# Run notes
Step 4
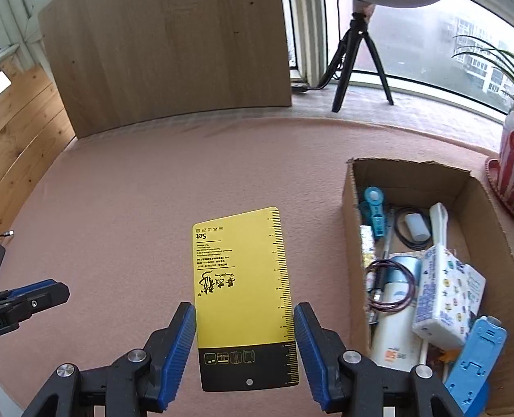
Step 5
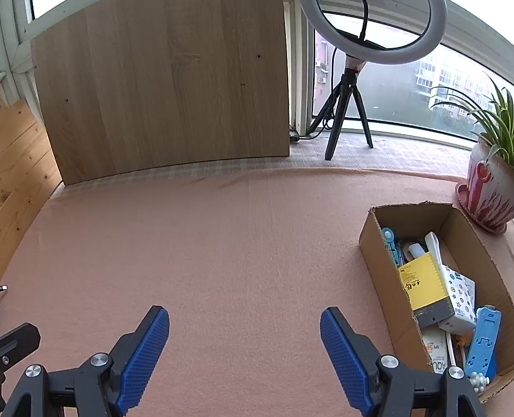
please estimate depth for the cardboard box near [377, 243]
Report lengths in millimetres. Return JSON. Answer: {"answer_mm": 264}
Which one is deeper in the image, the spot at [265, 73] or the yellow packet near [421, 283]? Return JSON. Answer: {"answer": "spot at [265, 73]"}
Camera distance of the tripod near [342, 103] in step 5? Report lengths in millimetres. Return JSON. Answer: {"answer_mm": 444}
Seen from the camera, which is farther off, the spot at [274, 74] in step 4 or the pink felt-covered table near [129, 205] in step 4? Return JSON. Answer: {"answer": "spot at [274, 74] in step 4"}
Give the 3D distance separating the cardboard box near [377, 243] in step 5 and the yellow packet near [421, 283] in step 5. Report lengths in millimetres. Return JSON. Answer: {"answer_mm": 72}
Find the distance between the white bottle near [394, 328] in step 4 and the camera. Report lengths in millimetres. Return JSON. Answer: {"answer_mm": 153}
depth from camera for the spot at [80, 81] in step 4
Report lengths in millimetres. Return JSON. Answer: {"answer_mm": 420}
